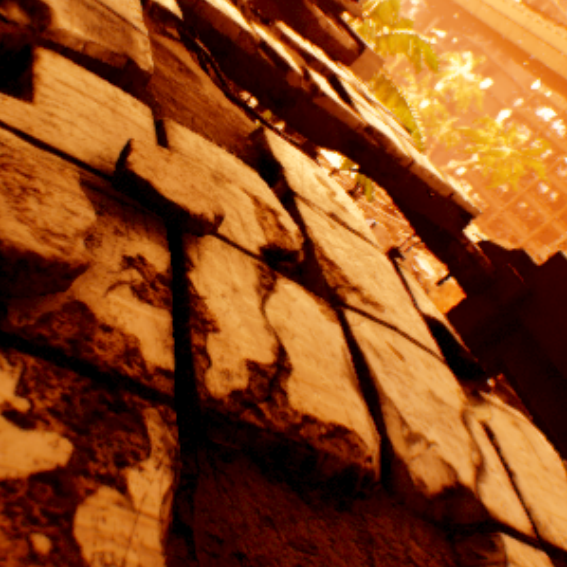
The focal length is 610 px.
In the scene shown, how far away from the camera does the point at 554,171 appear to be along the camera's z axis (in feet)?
222

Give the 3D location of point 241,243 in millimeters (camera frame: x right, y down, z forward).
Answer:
(-117, -111, 1583)

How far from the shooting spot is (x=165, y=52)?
261cm

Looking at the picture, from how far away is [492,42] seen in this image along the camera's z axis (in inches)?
2847

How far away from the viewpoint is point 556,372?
5874 millimetres

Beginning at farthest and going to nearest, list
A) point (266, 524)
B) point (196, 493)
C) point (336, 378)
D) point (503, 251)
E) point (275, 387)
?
point (503, 251), point (336, 378), point (275, 387), point (266, 524), point (196, 493)

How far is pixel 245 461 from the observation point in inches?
45.2

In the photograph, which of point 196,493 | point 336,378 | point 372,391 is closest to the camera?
point 196,493

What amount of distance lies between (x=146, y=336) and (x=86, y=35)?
44.9 inches

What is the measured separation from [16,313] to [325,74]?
5088 millimetres

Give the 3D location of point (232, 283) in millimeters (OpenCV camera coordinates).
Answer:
(-125, -6, 1398)

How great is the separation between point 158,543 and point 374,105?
5.41 meters

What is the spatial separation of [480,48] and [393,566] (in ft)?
289

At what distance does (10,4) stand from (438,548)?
1.80m

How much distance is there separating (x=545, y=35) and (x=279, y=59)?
2336 inches

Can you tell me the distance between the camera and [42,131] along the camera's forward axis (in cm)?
127

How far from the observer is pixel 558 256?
19.9 feet

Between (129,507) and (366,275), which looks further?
(366,275)

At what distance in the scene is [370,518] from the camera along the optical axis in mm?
1322

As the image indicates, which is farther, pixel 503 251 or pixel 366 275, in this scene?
pixel 503 251

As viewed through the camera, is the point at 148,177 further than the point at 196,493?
Yes

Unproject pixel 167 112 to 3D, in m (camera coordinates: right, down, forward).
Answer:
(-0.42, -0.62, 2.08)

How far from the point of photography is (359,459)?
1.31 m
